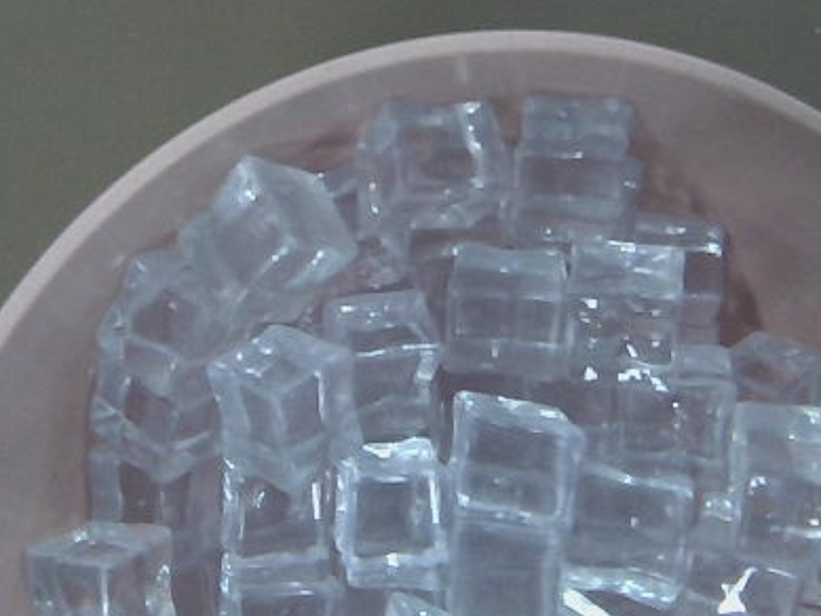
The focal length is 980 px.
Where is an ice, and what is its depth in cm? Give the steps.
Pixel: (98, 576)
Edge pixels: (33, 606), (170, 595)
Size in pixels = √((170 − 33)² + (606 − 595)²) = 137 px
Physical size ≈ 2.6 cm
Depth = focal length × physical size / size in pixels = 980 × 2.6 / 137 = 18.6 cm
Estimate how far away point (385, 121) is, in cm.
18.2
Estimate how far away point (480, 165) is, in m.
0.189
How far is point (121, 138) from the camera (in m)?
0.257
